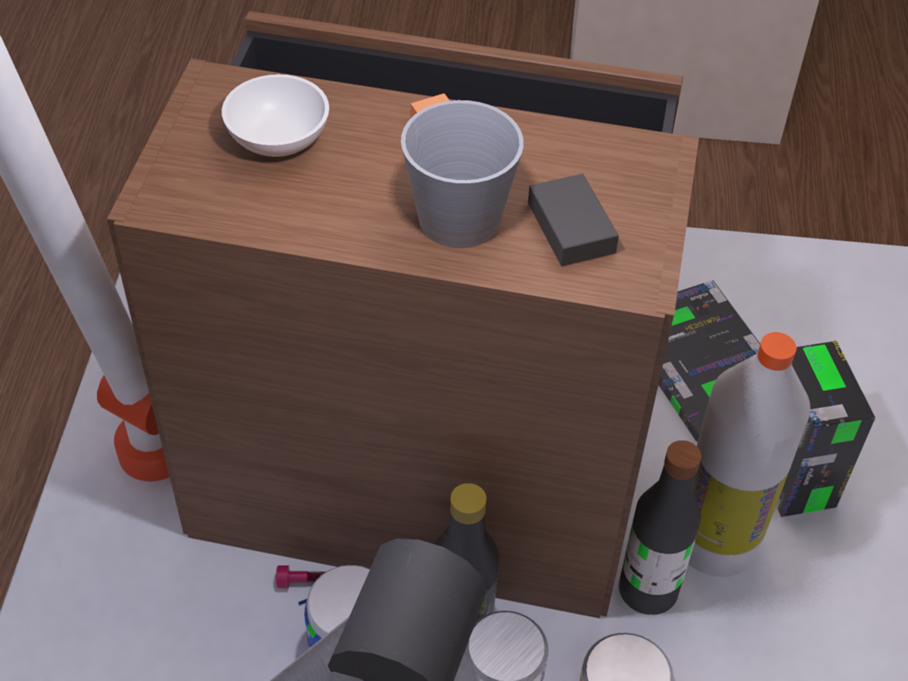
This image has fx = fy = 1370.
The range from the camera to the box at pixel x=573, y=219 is 3.4 ft.
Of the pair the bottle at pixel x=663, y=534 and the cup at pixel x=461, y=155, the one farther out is the bottle.
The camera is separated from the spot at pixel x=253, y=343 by 3.7 ft.
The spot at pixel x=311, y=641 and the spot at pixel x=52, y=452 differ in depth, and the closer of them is the spot at pixel x=311, y=641.
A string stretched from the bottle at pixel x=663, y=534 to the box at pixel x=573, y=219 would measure 1.2 ft.
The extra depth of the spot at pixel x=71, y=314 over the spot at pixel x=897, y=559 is 3.3 ft.
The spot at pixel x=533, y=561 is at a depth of 4.2 ft.
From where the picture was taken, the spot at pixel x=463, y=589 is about 2.5 ft away.
